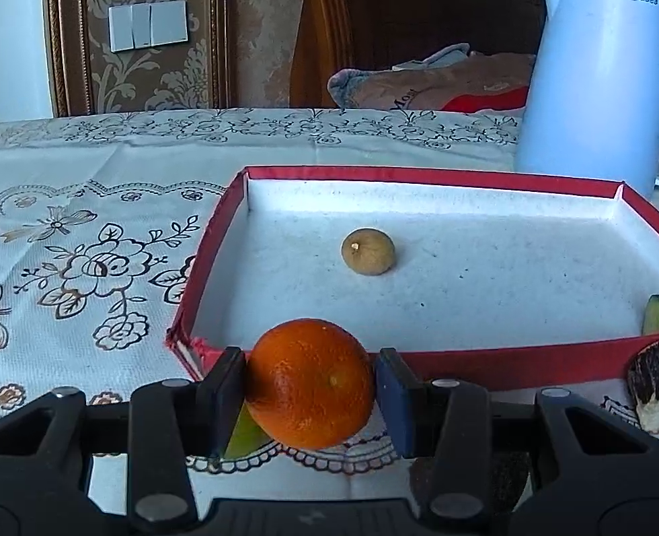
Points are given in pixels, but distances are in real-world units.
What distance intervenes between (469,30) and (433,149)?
1407 mm

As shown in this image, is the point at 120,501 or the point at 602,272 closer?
the point at 120,501

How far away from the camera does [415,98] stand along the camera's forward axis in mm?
1080

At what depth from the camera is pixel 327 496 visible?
0.180 m

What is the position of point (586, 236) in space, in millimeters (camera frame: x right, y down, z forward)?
(202, -23, 360)

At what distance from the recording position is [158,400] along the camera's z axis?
0.094 meters

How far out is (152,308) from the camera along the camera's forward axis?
0.271 m

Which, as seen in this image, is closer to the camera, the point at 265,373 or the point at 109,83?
the point at 265,373

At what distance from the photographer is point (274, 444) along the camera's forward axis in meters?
0.200

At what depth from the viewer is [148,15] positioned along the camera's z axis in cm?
86.4

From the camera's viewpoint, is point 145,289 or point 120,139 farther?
point 120,139

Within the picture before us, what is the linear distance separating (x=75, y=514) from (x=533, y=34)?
2620 mm

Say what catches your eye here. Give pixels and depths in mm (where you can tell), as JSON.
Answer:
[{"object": "green wedge", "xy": [246, 437]}, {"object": "small brown longan", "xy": [368, 250], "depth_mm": 296}, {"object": "red-edged white tray", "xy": [518, 363], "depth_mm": 212}, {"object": "white electric kettle", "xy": [610, 73], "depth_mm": 368}, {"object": "orange", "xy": [311, 382], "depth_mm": 142}]

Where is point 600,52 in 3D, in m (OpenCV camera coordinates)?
(0.239, -0.183, 0.364)

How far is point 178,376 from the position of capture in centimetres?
22.8

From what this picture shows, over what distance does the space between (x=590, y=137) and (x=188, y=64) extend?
85.8 centimetres

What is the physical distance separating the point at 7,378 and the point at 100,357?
5.2cm

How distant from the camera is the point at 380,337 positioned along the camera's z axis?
260mm
